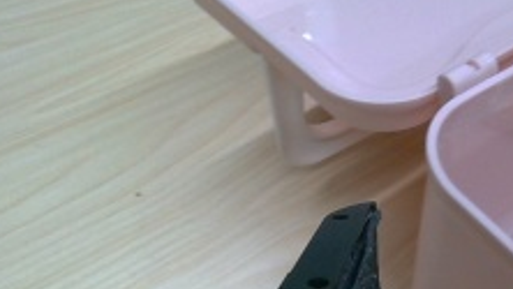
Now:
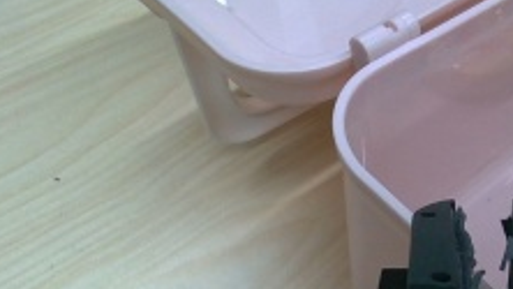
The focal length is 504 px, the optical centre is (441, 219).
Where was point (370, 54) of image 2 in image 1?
[456, 89]
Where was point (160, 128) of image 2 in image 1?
[230, 150]
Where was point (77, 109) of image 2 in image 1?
[156, 131]
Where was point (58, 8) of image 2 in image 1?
[141, 40]
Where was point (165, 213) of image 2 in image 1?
[235, 228]
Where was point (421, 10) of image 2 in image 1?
[496, 50]
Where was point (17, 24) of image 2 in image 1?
[105, 54]
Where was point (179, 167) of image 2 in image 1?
[247, 186]
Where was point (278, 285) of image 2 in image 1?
out of view
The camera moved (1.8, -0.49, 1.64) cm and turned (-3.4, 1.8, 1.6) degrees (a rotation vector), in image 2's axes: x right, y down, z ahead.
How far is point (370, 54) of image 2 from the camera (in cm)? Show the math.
In image 1: (456, 89)
Lens distortion: small
Without the rotation = (456, 89) rotated by (3.4, -1.8, -1.6) degrees = (436, 56)
Parallax in x = 436 - 370 = 66 px
Pixels from centre = 436 - 441 = -5 px
Depth = (focal length * move right - pixels from centre * move ahead) / parallax = (504 * 1.8 - (-5) * 1.64) / 66 = (907.2 - (-8.2)) / 66 = 915.4 / 66 = 13.9 cm
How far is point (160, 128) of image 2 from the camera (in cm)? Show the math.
In image 1: (230, 150)
Lens distortion: small
Without the rotation = (230, 150) rotated by (3.4, -1.8, -1.6) degrees = (207, 124)
Parallax in x = 207 - 160 = 47 px
Pixels from centre = 207 - 441 = -234 px
Depth = (focal length * move right - pixels from centre * move ahead) / parallax = (504 * 1.8 - (-234) * 1.64) / 47 = (907.2 - (-383.76)) / 47 = 1290.96 / 47 = 27.5 cm
